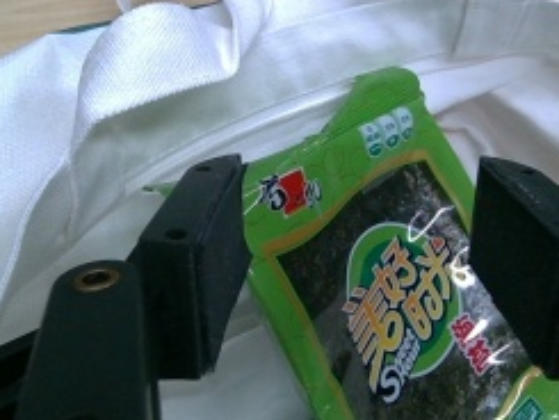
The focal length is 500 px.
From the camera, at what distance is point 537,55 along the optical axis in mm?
212

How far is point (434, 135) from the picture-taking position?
18.4 cm

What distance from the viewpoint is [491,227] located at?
0.10m

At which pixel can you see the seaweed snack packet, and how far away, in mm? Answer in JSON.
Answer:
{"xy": [402, 300], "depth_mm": 160}

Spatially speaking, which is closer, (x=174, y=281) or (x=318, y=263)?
(x=174, y=281)

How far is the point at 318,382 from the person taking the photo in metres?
0.14

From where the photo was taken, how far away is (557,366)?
0.266ft

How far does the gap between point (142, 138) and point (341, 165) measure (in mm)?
60

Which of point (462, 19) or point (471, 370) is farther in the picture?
point (462, 19)

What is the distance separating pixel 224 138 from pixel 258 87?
0.072ft

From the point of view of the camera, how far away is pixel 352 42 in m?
0.19

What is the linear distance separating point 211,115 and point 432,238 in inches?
3.42

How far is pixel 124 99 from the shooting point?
115 millimetres

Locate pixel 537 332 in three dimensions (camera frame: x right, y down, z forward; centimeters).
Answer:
(4.6, 2.2, 8.5)

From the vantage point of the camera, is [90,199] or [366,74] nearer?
[90,199]

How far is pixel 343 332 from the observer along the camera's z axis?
0.15m

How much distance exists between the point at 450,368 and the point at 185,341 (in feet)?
0.37

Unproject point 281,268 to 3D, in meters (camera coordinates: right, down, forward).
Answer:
(0.001, 0.016, 0.140)
